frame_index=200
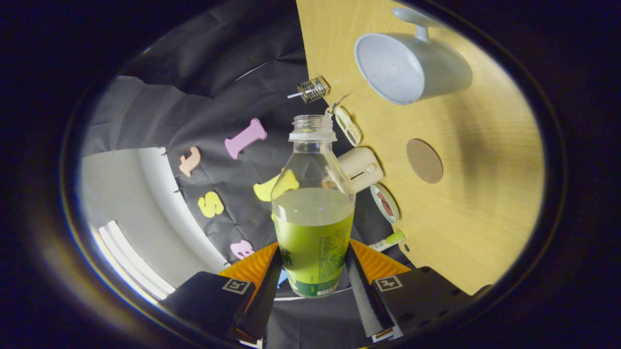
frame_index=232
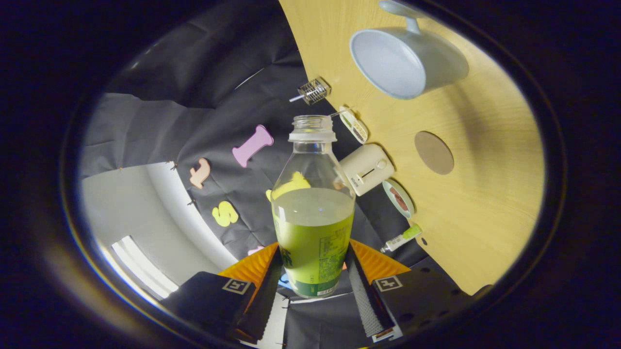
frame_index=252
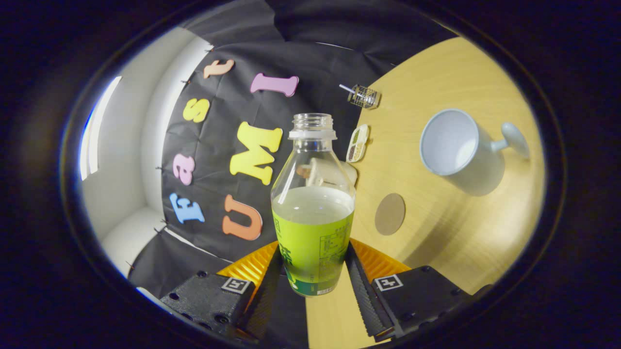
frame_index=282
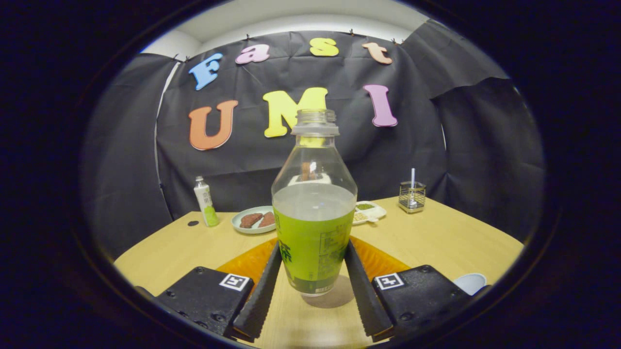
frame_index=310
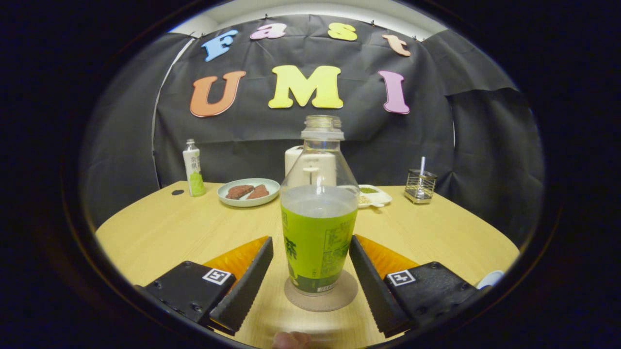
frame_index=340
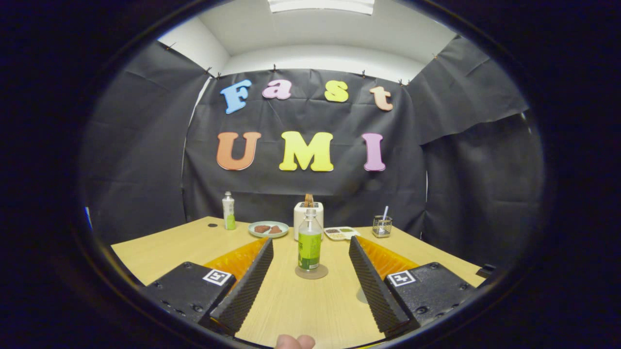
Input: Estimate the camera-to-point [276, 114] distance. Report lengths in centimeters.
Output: 94.6 centimetres
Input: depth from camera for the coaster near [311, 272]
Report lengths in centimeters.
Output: 33.2 centimetres
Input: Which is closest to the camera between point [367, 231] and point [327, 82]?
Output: point [367, 231]
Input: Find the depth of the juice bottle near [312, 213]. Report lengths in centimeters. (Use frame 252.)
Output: 8.7 centimetres
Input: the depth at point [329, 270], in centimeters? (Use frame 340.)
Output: 34.4 centimetres
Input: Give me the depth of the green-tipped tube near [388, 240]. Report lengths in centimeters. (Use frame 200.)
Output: 55.2 centimetres
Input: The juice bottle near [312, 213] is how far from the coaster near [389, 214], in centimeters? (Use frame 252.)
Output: 26.5 centimetres
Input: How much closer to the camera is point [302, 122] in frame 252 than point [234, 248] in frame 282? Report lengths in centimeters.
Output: 23.1 centimetres
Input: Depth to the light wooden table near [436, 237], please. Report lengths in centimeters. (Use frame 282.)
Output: 26.4 centimetres
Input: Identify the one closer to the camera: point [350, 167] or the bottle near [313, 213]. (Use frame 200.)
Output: the bottle near [313, 213]
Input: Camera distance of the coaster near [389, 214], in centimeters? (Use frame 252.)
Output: 29.1 centimetres
